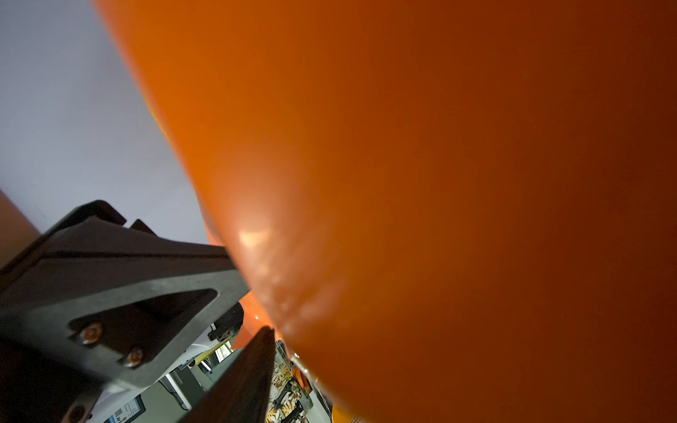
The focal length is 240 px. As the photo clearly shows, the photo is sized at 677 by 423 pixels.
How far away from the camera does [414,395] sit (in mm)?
77

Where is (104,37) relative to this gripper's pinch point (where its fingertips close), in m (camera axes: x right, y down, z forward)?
(-0.415, -0.322, 0.319)

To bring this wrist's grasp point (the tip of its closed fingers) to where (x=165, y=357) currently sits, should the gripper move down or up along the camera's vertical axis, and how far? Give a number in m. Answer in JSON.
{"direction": "down", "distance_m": 0.017}

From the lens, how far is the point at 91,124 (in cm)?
45.4

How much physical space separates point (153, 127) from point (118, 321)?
0.547m

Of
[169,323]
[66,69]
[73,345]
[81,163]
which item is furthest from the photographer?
[81,163]

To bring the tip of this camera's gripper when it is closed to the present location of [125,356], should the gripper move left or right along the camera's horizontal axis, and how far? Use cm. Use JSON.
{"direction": "left", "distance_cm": 9.5}

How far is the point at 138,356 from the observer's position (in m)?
0.108

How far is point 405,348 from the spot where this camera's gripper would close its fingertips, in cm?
2.9

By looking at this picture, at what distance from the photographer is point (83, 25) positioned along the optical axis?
396mm

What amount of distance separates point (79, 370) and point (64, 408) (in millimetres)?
15

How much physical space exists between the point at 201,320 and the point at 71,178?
0.617m

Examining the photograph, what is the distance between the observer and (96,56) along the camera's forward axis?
418 mm

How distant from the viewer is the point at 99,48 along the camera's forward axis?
0.416 meters

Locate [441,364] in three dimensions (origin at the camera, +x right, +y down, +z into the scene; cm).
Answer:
(3.0, 4.5, 7.1)

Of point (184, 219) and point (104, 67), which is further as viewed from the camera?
point (184, 219)

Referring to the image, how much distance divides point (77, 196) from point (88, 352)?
61.1 centimetres

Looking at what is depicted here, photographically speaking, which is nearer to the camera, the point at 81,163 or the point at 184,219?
the point at 81,163

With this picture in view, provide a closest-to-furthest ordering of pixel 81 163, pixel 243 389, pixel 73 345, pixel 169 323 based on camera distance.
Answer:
1. pixel 243 389
2. pixel 73 345
3. pixel 169 323
4. pixel 81 163

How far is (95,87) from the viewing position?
43.4cm

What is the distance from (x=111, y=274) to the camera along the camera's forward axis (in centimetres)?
9.1

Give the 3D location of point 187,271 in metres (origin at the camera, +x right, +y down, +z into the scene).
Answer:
(-0.062, 0.026, 0.095)

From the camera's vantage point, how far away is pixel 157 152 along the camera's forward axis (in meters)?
0.532

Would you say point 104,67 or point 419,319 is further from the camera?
point 104,67

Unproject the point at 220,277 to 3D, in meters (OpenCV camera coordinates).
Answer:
(-0.051, 0.029, 0.100)

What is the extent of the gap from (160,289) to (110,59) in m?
0.556

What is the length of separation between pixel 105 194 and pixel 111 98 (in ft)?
0.650
